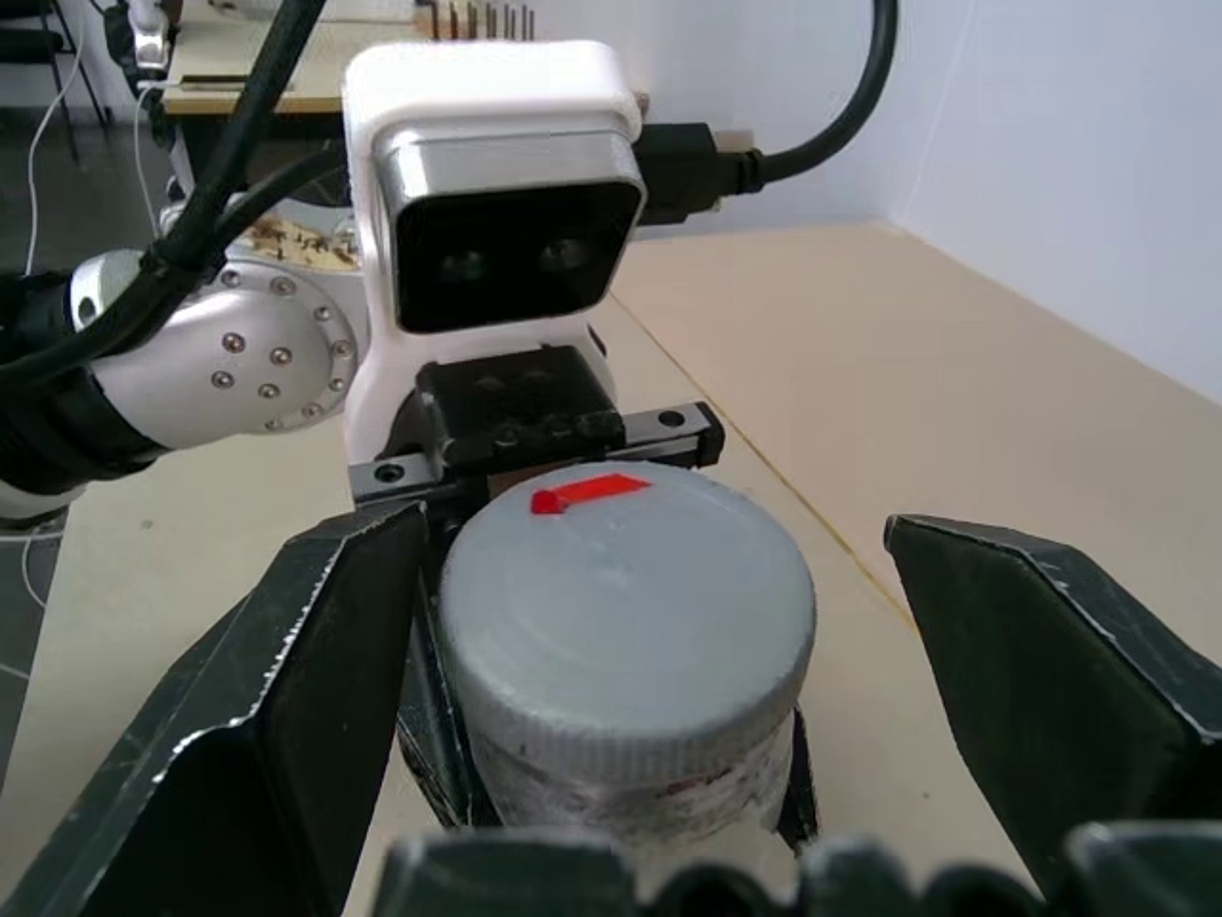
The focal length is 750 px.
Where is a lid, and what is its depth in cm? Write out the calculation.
Position in the image: (631, 621)
Opposite edges: (442, 623), (814, 623)
Size in pixels = 814 - 442 = 372 px
True size ~ 4.4 cm
Depth = focal length * true size / size in pixels = 750 * 4.4 / 372 = 8.9 cm
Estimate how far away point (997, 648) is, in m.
0.078
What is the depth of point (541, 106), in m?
0.112
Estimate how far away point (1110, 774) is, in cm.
6.3
